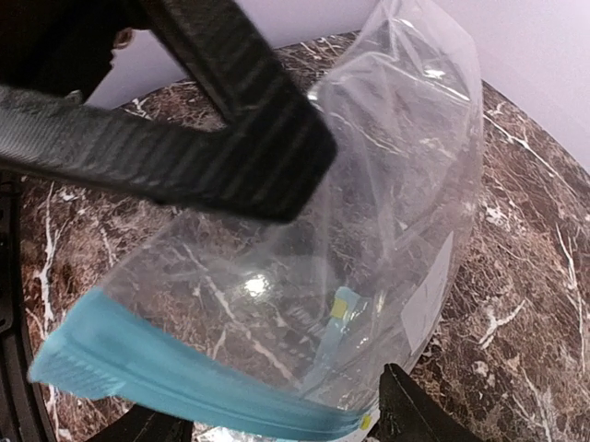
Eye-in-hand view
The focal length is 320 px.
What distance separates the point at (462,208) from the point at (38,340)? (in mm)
About 426 millimetres
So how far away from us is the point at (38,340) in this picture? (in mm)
About 210 millimetres
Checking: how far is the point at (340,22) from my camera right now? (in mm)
About 513 millimetres
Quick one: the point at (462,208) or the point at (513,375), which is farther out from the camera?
The point at (462,208)
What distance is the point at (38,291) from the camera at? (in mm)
About 236 millimetres
